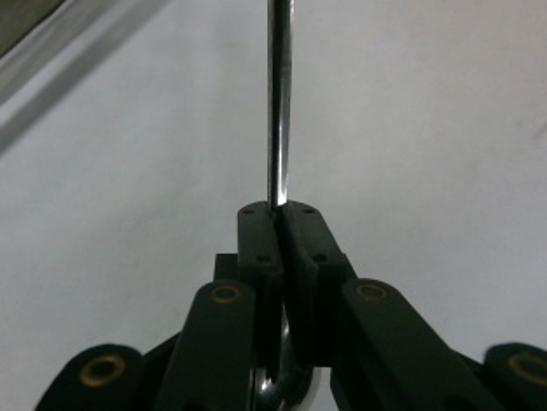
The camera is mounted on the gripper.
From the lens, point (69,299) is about 13.2 cm away.
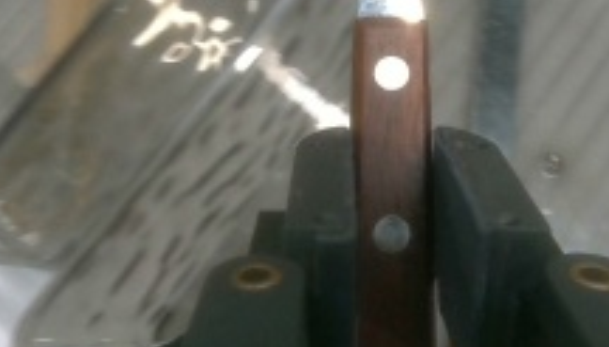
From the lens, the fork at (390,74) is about 8.7 cm away.
